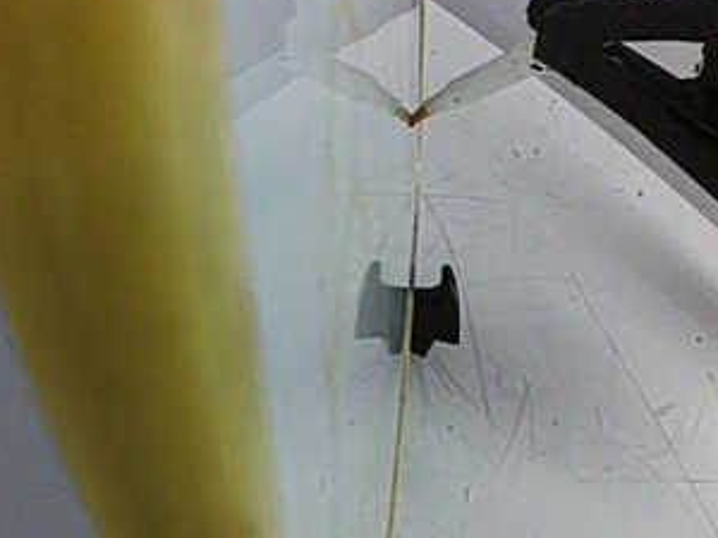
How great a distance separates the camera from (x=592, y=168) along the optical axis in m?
0.559

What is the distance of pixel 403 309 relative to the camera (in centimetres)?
32.6

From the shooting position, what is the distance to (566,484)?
1.030 feet

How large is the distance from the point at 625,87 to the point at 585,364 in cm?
21.1

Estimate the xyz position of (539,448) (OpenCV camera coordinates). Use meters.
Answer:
(0.074, 0.072, 0.321)

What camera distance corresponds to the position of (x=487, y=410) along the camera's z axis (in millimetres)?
320

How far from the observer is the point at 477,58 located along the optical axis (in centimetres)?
59.0

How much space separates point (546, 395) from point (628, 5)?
20.3 centimetres

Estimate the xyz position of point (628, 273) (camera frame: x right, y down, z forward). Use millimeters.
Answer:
(163, 1, 475)

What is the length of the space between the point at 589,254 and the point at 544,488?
0.630ft

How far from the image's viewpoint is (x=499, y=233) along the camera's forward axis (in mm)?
421

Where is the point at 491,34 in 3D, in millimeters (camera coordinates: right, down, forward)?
(113, -199, 667)

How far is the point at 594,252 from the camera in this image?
1.537 feet

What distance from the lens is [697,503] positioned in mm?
355

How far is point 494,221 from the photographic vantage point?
427mm

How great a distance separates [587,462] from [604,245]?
18.6 centimetres

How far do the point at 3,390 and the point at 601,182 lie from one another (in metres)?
0.441
